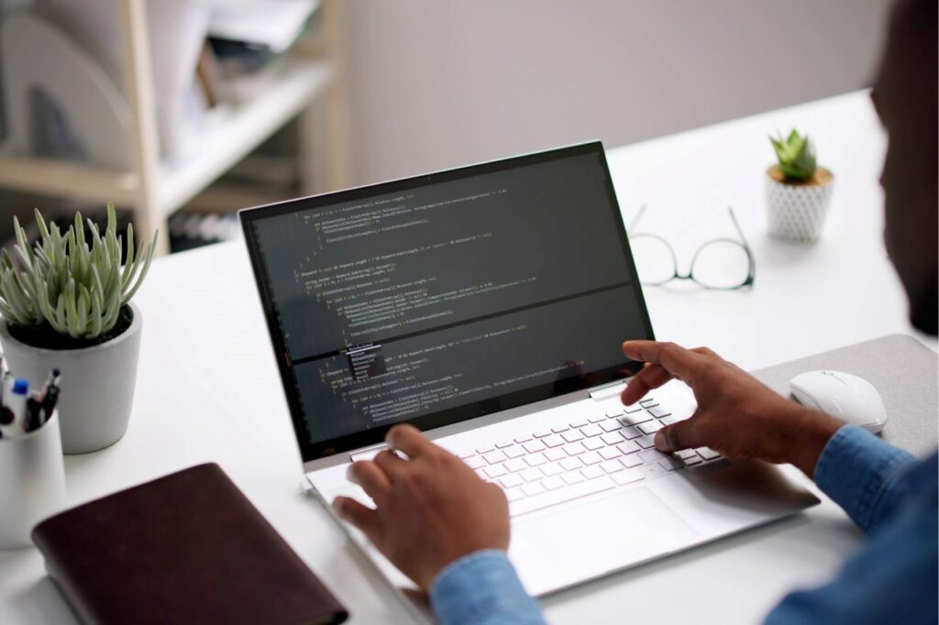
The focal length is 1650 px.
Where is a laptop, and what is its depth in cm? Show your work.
Location: (493, 357)
Endpoints: (281, 202), (737, 531)
Span in the image = sqrt((737 - 281)^2 + (531 - 202)^2) = 562 px
True span: about 46.7 cm
Distance = focal length * true span / span in the image = 1650 * 46.7 / 562 = 137.1 cm
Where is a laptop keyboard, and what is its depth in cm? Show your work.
Location: (581, 457)
Endpoints: (480, 476), (718, 454)
Span in the image = sqrt((718 - 480)^2 + (476 - 454)^2) = 239 px
True span: about 19.7 cm
Distance = focal length * true span / span in the image = 1650 * 19.7 / 239 = 136.0 cm
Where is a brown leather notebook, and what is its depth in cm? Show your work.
Location: (180, 556)
Endpoints: (33, 537), (346, 613)
Span in the image = sqrt((346 - 33)^2 + (613 - 537)^2) = 322 px
True span: about 23.4 cm
Distance = focal length * true span / span in the image = 1650 * 23.4 / 322 = 119.9 cm
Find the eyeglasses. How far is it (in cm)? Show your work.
Location: (703, 264)
Endpoints: (633, 253), (755, 267)
Span in the image = sqrt((755 - 633)^2 + (267 - 253)^2) = 123 px
True span: about 12.8 cm
Distance = focal length * true span / span in the image = 1650 * 12.8 / 123 = 171.7 cm
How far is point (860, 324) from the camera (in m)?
1.61
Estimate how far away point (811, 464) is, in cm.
131.4
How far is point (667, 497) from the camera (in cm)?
131.7
